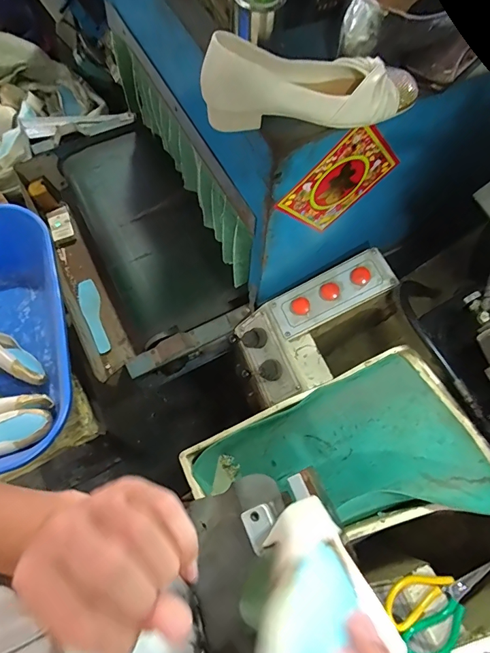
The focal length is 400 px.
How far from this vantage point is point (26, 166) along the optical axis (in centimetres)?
105.3

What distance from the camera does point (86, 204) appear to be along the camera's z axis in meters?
1.009

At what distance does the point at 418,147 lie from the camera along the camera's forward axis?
2.000 ft

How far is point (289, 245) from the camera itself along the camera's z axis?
679mm

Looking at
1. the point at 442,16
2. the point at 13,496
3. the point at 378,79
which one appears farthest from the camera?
the point at 442,16

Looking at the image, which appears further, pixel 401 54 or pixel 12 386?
pixel 12 386

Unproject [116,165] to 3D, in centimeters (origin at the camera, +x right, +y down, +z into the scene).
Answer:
(-33.9, -42.6, 106.0)

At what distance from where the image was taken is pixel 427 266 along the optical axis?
850mm

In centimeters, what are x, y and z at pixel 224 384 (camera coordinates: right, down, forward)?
(-7.2, 20.7, 142.8)

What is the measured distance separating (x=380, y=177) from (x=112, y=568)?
0.620 meters

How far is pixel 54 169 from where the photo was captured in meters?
1.083

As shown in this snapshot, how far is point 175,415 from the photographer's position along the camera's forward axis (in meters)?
1.442

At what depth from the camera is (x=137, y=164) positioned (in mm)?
1048

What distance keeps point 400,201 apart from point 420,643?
0.706 meters

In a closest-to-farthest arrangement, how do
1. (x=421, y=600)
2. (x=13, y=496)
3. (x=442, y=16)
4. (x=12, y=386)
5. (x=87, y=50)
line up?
1. (x=13, y=496)
2. (x=442, y=16)
3. (x=421, y=600)
4. (x=12, y=386)
5. (x=87, y=50)

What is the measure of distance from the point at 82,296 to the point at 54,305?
94 mm

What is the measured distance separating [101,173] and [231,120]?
70.1cm

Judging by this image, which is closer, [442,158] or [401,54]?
[401,54]

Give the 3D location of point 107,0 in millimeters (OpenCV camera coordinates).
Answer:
(-288, -681, 836)

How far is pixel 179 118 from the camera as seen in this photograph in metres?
0.745

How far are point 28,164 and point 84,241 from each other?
0.237 meters

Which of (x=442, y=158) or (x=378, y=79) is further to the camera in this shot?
(x=442, y=158)

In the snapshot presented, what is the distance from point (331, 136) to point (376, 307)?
423 mm
